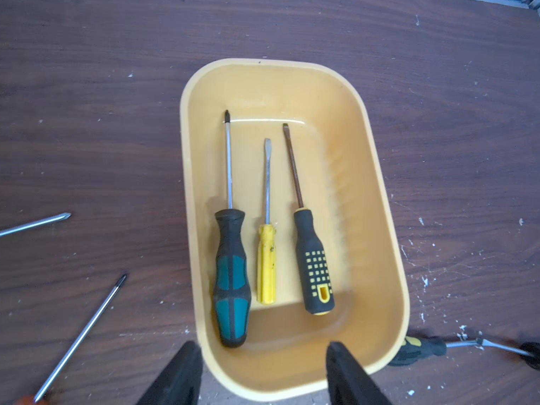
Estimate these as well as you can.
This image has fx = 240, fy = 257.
Assuming grippers parked at each side edge of the image and the closer one picks things up, will the left gripper pick up the yellow storage box near (358, 187)? Return JSON.
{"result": "no"}
If this photo were flipped vertically, which side would the yellow storage box near (358, 187) be on, right or left? Return JSON.
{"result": "right"}
